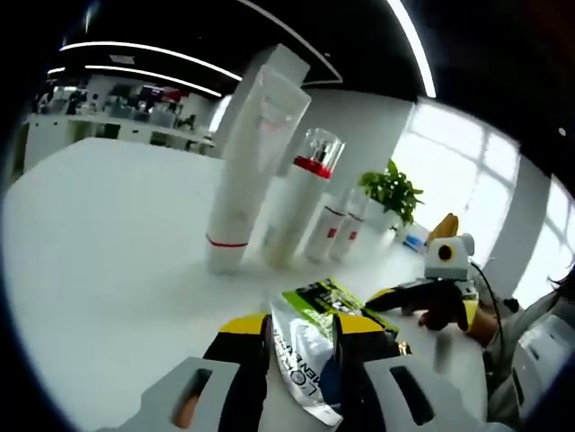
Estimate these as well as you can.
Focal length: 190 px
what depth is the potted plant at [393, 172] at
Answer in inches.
About 36.9in.

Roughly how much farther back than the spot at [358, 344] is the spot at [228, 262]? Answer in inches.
About 4.1in.

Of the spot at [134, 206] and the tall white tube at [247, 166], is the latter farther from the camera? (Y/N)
N.

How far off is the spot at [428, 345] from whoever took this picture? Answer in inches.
About 7.1in.

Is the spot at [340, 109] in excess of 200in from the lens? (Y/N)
N.

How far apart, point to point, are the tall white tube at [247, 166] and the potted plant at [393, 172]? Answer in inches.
About 40.1in.

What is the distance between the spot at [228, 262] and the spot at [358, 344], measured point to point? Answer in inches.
About 5.5in.

